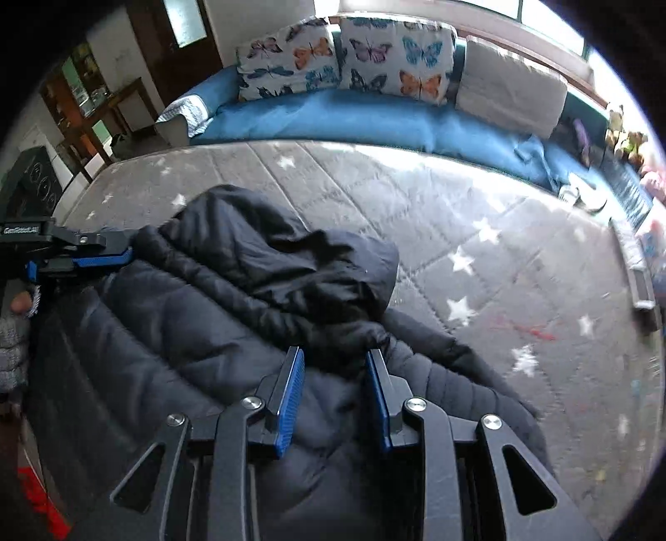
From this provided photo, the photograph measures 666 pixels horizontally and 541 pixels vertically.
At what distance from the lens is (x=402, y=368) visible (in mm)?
118

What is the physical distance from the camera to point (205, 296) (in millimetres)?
156

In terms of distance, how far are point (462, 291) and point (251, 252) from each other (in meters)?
0.157

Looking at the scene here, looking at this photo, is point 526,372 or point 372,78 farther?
point 372,78

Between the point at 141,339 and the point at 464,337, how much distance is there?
0.222 m

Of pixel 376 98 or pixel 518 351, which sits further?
pixel 376 98

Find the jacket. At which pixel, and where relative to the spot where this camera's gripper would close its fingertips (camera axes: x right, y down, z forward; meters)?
(233, 300), offset (-0.061, -0.026, 0.023)

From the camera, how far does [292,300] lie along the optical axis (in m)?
0.144

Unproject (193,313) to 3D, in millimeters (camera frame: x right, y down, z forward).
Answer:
(-86, 19, 143)

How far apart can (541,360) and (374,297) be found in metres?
0.141

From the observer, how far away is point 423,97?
113.2cm

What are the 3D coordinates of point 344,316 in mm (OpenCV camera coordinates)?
(7, 17, 132)

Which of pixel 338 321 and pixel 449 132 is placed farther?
pixel 449 132

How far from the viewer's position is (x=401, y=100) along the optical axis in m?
1.167

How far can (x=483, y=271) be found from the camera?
0.183 metres

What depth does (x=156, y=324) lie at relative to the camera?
140 mm

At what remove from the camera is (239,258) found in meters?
0.164

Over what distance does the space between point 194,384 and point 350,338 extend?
91mm
